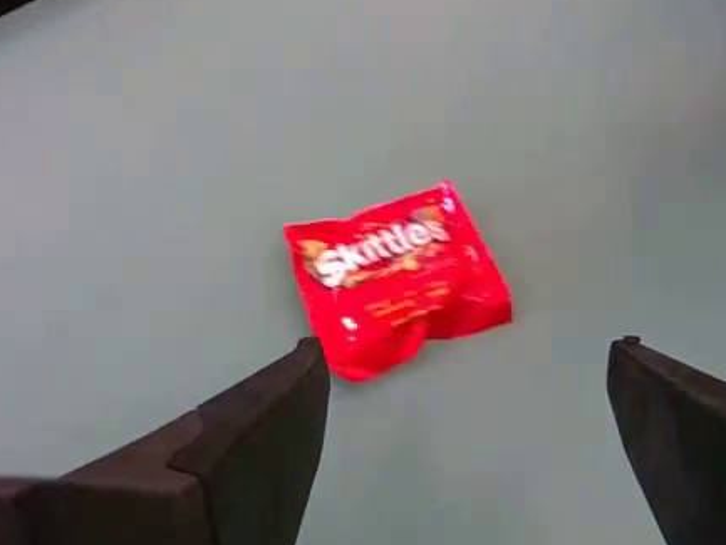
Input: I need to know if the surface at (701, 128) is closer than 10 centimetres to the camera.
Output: nope
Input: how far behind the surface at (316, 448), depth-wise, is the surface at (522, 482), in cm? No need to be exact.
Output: 10 centimetres
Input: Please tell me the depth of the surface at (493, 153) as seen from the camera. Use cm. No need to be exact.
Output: 26 centimetres
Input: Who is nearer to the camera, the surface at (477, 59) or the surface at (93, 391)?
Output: the surface at (93, 391)
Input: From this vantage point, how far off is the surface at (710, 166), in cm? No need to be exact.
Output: 27 centimetres
